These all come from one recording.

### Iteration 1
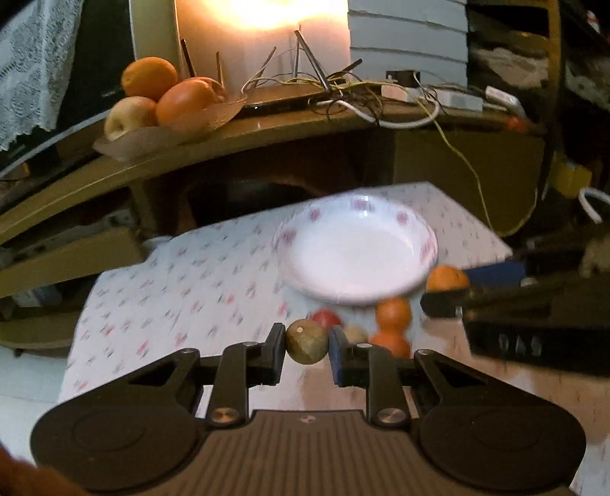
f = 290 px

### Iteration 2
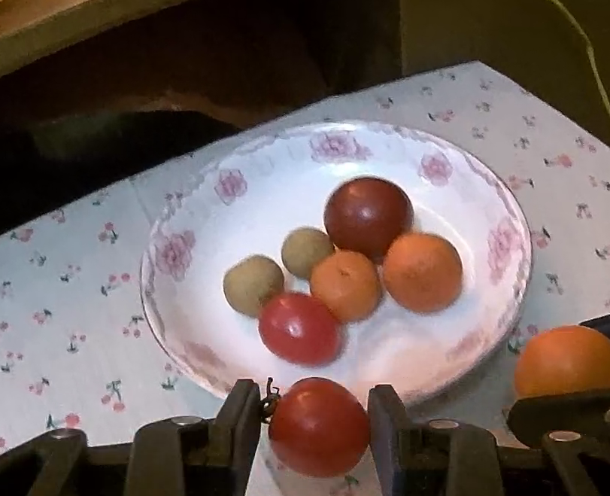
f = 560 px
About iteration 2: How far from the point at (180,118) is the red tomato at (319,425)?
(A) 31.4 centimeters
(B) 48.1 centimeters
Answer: A
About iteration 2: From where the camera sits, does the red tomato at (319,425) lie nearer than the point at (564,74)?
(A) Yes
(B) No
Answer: A
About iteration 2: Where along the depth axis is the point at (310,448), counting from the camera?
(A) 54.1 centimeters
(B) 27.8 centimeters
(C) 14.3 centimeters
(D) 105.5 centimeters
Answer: C
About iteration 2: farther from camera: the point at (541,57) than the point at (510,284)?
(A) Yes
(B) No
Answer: A
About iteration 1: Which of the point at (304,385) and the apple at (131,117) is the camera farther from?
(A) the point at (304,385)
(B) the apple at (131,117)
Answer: B
